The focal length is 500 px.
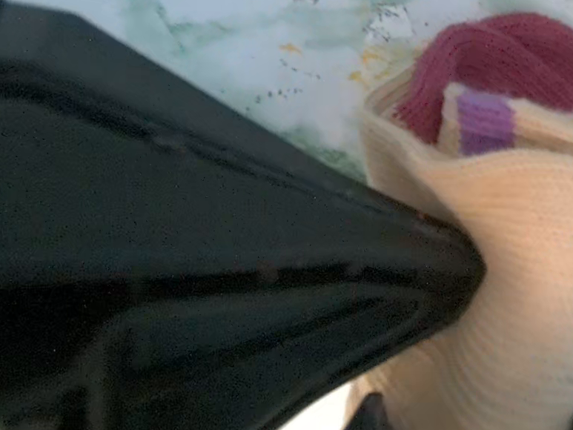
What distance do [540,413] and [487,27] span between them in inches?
3.15

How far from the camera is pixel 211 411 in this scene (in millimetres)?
91

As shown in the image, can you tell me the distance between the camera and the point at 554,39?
0.337 feet

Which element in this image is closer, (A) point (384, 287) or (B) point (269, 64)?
(A) point (384, 287)

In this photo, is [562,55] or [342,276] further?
[562,55]

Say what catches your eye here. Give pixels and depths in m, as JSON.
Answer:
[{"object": "socks", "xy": [555, 257], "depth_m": 0.072}]

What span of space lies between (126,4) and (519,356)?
13.9cm

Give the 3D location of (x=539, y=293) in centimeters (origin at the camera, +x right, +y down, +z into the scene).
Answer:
(4.0, 1.3, 7.5)

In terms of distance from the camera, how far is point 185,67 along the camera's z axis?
0.504 feet

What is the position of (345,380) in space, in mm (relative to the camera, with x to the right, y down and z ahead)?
(11, 28, 96)

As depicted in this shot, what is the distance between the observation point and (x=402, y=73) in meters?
0.122

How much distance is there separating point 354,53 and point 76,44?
7.1 centimetres

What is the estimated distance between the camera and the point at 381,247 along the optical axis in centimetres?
7.9

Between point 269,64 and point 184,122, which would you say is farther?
point 269,64

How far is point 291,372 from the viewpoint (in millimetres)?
93

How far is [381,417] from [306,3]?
97mm

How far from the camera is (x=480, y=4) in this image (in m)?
0.113

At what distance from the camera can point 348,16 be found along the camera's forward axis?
13.0 centimetres
